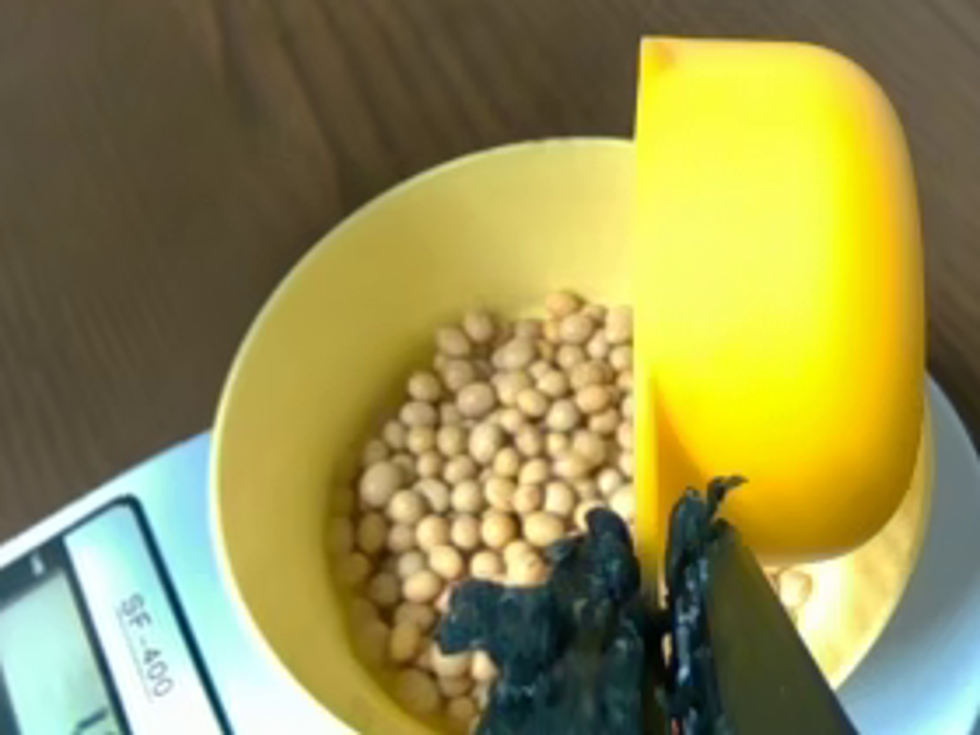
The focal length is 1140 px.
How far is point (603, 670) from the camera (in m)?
0.07
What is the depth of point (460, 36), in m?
0.36
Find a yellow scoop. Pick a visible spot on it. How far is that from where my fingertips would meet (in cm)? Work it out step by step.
Where the fingertips would meet: pixel (616, 635), depth ≈ 9.5 cm
Yellow scoop: pixel (789, 299), depth ≈ 11.0 cm
Ahead = object depth - fingertip depth = 11.0 - 9.5 = 1.5 cm
Right of the fingertips ≈ 1.7 cm
Down from the fingertips ≈ -2.7 cm
Distance = sqrt(ahead^2 + right^2 + down^2) = sqrt(1.5^2 + 1.7^2 + (-2.7)^2) = 3.5 cm
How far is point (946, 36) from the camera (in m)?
0.36
